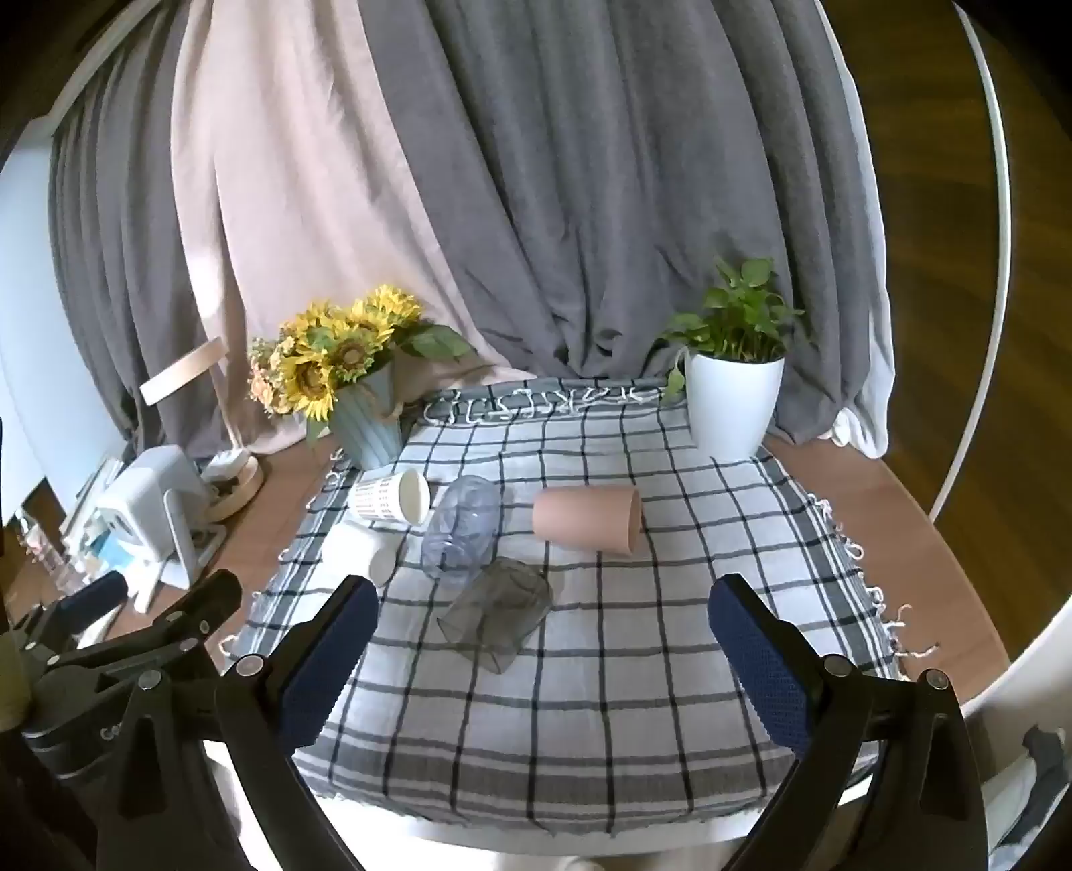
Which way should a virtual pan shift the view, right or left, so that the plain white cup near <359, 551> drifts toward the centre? Left.
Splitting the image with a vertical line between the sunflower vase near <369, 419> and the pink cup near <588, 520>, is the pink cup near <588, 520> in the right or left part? Right.
